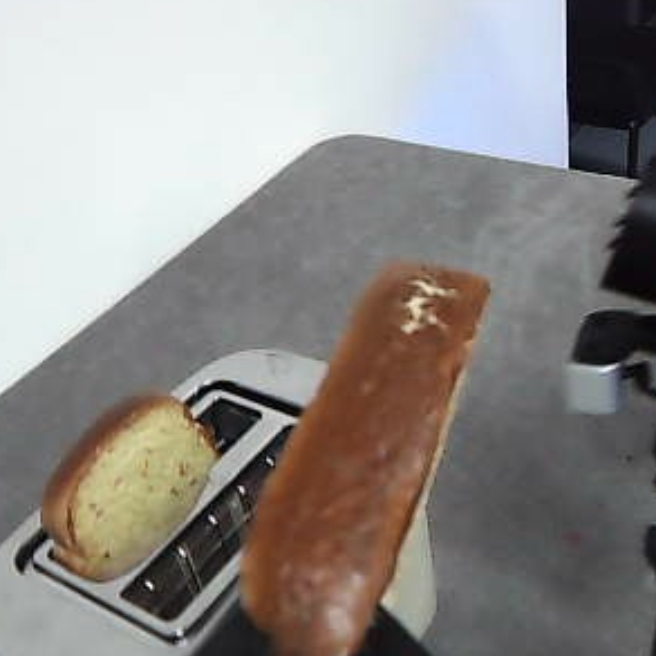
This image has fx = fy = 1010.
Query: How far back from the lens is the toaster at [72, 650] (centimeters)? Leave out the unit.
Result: 47.2
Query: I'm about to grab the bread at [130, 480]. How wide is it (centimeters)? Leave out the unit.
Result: 6.7
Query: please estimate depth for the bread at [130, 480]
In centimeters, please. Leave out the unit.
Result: 52.5
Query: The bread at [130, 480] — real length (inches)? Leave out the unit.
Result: 3.9
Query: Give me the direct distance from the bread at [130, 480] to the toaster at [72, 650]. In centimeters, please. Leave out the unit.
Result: 9.4
